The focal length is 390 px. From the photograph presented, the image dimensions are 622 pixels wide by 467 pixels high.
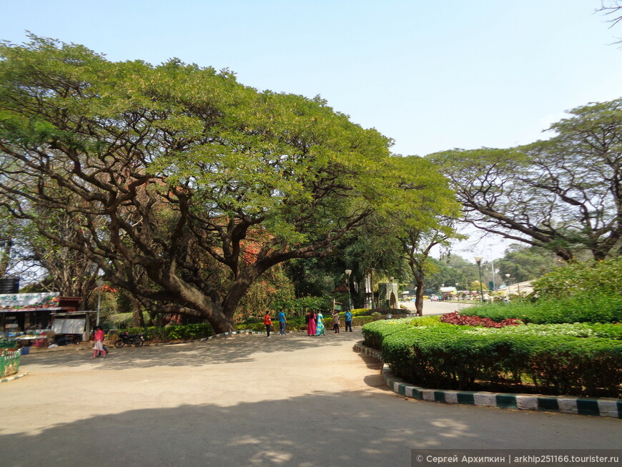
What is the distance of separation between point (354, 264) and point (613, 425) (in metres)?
27.0

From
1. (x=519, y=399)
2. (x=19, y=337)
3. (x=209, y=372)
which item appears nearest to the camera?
(x=519, y=399)

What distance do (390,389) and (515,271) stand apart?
7964 centimetres

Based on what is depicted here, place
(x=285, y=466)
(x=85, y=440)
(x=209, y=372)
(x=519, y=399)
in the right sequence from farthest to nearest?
(x=209, y=372), (x=519, y=399), (x=85, y=440), (x=285, y=466)

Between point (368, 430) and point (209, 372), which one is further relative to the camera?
point (209, 372)

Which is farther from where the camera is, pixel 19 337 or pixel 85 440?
pixel 19 337

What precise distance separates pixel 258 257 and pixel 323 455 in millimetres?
15030

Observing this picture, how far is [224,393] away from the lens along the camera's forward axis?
7.79 meters

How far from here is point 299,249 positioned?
17.9 metres

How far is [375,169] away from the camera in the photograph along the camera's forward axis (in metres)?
15.6

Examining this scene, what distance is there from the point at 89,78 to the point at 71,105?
41.3 inches

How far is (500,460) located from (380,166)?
515 inches

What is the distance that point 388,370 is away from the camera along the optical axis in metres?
8.96

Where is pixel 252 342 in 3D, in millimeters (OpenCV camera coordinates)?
(-2562, 4810, 17141)

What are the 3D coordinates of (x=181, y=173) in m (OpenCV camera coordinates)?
(-4.09, -1.91, 12.37)

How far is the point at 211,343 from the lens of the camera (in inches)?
687

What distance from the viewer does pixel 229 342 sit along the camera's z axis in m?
17.6

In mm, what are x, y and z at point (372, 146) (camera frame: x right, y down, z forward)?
(2682, -3752, 16906)

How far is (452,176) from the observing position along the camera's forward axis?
25.3 m

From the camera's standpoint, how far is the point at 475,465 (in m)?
3.85

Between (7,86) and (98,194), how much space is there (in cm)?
419

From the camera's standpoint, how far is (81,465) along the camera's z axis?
4188mm

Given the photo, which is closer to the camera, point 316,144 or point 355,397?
point 355,397
